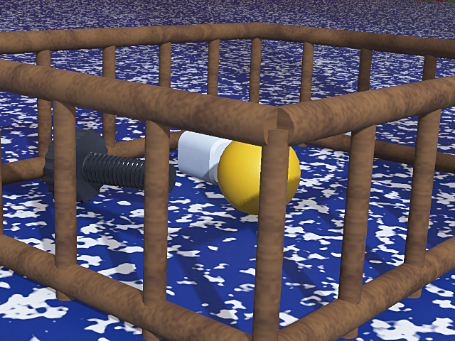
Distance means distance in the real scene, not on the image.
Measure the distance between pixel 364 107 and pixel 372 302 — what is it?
0.073 metres

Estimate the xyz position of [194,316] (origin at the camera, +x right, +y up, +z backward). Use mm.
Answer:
(-11, -47, -250)

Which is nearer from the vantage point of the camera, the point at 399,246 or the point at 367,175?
the point at 367,175

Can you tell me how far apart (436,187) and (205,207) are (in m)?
0.150

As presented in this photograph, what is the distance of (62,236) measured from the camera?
284 mm

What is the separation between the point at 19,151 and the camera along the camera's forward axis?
0.516 meters

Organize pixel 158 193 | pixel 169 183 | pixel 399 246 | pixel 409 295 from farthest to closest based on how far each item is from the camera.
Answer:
pixel 169 183 → pixel 399 246 → pixel 409 295 → pixel 158 193

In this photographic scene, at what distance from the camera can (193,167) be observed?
0.459 meters

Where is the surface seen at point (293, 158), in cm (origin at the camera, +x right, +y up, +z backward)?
(3.3, 0.6, -38.9)

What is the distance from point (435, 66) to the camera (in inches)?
19.37

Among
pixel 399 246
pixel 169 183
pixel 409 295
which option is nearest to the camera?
pixel 409 295

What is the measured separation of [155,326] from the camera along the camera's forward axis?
25.5 centimetres

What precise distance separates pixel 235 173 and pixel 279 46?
96.9cm

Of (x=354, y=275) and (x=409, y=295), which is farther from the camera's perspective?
(x=409, y=295)

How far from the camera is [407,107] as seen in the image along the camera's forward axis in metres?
0.264

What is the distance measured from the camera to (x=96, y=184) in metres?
0.417

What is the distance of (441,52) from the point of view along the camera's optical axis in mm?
483

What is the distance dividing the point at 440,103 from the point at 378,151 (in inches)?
9.44

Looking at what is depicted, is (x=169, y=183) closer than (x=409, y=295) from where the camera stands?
No

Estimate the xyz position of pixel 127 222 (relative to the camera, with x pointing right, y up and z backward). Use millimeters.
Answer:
(-49, -26, -382)

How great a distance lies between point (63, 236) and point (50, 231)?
85 millimetres

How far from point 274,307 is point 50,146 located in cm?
20.6

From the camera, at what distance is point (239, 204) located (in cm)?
38.9
